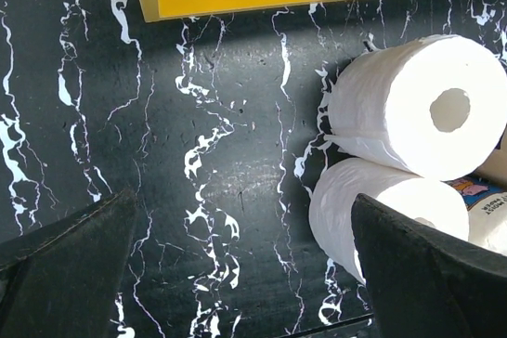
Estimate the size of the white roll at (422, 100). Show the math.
True span ≈ 14.0 cm
Endpoints: (340, 77), (506, 125)
Apparent span = √((506 − 340)² + (125 − 77)²) = 173 px
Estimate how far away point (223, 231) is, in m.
0.357
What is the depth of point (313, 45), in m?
0.347
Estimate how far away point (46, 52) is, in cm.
29.9
